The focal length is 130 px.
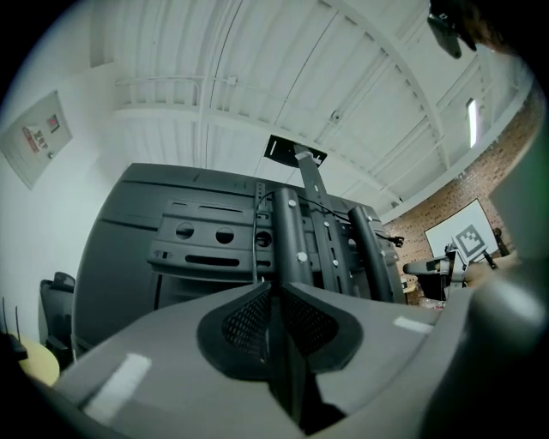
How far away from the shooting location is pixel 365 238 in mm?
259

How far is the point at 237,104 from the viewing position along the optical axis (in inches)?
41.49

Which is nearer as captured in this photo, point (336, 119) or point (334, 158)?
point (336, 119)

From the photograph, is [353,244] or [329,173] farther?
[329,173]

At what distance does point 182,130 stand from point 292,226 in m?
1.86

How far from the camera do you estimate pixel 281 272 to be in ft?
0.57

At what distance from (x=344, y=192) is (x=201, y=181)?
265.5 cm

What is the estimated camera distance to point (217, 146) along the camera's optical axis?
4.802ft

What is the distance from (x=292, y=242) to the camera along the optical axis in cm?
18.5

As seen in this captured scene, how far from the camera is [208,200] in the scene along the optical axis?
12.58 inches

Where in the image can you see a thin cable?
[254,231]

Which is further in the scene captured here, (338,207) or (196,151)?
(196,151)

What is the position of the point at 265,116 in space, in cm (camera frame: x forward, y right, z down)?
(119.9, -8.0, -114.6)

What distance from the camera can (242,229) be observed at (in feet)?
0.73

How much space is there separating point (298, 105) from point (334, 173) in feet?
3.99

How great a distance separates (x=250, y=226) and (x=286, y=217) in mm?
69

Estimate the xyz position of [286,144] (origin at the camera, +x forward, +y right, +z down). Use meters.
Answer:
(0.456, 0.055, -0.292)

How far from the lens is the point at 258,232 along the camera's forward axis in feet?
0.74
